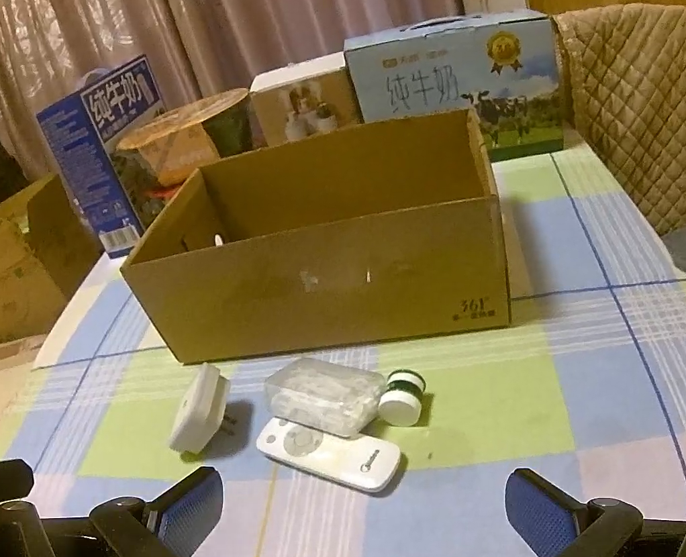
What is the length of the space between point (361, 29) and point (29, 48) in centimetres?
123.2

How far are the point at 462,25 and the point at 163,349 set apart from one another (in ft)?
1.79

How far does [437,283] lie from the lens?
402mm

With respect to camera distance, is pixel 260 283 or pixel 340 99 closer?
pixel 260 283

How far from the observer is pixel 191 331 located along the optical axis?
18.54 inches

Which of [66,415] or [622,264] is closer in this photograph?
[622,264]

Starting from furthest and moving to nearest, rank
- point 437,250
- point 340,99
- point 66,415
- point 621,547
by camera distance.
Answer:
point 340,99 → point 66,415 → point 437,250 → point 621,547

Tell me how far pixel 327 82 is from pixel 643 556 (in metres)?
0.64

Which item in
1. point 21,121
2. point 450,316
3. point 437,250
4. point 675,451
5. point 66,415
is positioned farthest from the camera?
point 21,121

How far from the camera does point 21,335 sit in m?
1.31

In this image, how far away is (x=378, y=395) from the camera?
36.7 cm

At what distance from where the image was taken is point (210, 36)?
1466 millimetres

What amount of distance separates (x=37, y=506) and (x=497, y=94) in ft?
2.38

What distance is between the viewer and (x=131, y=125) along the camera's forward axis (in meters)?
0.73

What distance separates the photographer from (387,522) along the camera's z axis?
11.93 inches

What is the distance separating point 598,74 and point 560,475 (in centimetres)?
64.1

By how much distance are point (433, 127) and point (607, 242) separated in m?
0.22

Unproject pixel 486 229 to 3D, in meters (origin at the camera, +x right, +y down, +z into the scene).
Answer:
(0.107, -0.039, 0.365)

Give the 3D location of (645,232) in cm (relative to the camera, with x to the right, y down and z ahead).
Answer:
(32.4, -6.1, 47.4)

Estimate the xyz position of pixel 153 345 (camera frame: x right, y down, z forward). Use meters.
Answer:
(-0.221, 0.073, 0.551)

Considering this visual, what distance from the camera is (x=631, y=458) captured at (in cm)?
28.4

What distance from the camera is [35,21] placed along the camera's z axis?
4.669 feet

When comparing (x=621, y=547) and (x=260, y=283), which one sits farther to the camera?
(x=260, y=283)
